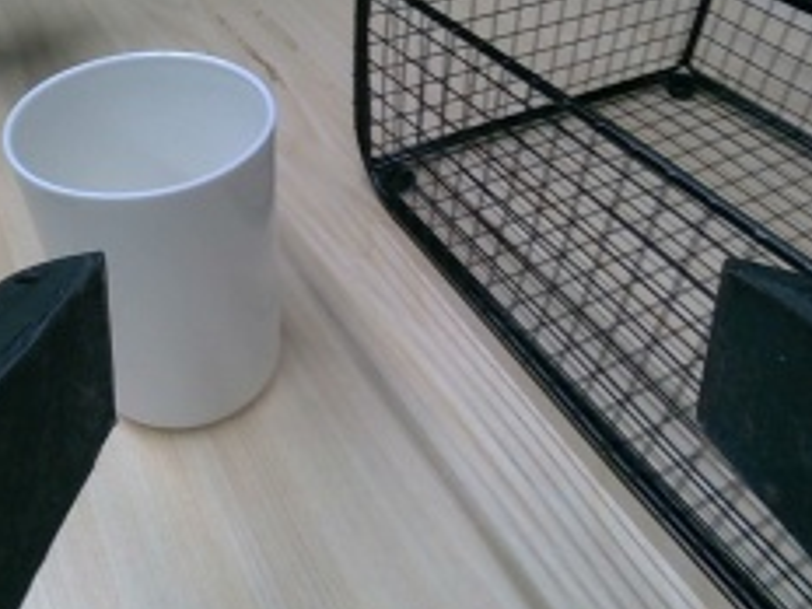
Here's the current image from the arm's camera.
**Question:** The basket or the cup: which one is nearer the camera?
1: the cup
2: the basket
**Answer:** 1

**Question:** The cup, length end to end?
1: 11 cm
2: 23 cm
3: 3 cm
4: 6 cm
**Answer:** 1

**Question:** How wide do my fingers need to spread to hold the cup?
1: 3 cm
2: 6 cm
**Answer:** 2

